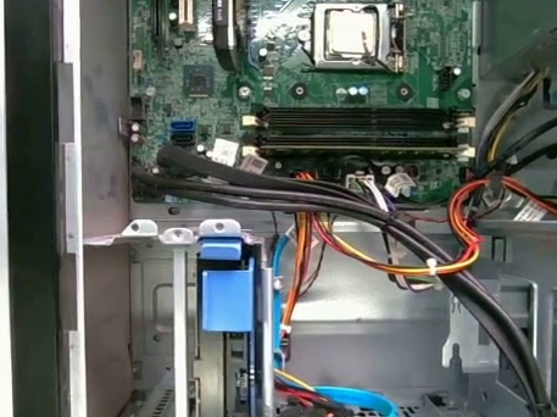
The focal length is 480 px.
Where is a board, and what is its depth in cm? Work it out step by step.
Pixel: (179, 82)
Edge pixels: (129, 53), (473, 53)
Size in pixels = 473 - 129 = 344 px
Real size ~ 24.6 cm
Distance from the camera = focal length * real size / size in pixels = 480 * 24.6 / 344 = 34.3 cm
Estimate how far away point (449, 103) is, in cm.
34.7
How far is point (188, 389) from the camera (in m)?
0.21
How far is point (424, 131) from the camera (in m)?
0.34
